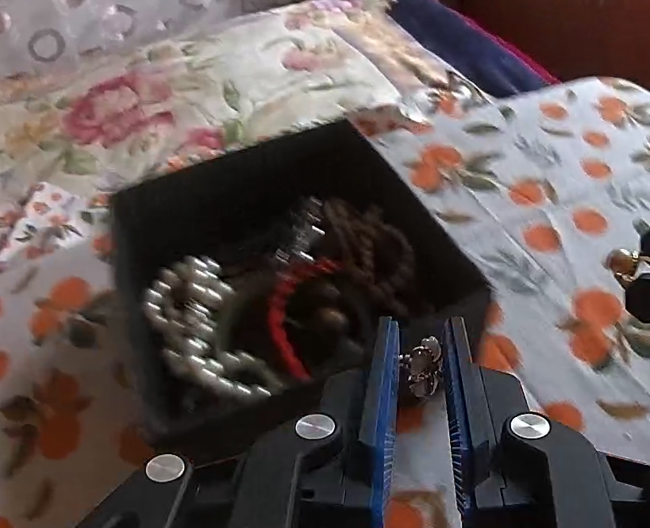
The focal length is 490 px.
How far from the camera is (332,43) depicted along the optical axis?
1050mm

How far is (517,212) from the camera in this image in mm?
260

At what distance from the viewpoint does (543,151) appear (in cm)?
29.5

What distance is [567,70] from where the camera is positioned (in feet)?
4.467

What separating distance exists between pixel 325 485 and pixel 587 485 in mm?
42

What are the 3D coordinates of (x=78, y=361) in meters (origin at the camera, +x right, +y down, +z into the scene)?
(-0.128, 0.052, 0.224)

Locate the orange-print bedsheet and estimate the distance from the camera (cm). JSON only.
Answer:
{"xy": [582, 162], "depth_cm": 28.4}

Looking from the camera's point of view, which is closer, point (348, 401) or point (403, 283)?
point (348, 401)

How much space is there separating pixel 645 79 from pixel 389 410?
4.768ft

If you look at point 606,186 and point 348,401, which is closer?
point 348,401

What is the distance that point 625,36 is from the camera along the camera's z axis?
110.0cm

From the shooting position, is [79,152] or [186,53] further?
[186,53]

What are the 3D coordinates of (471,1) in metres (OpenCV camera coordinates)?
(0.538, -1.012, 1.626)

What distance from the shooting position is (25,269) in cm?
27.0

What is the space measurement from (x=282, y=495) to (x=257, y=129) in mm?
815

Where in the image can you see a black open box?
(137, 307)

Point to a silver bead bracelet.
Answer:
[185, 307]

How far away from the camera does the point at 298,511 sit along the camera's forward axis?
0.222 ft

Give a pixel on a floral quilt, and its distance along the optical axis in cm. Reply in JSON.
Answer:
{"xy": [145, 99], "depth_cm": 95.4}

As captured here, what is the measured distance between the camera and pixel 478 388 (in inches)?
3.58

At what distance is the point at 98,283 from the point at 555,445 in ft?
0.823

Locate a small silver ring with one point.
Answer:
[423,370]
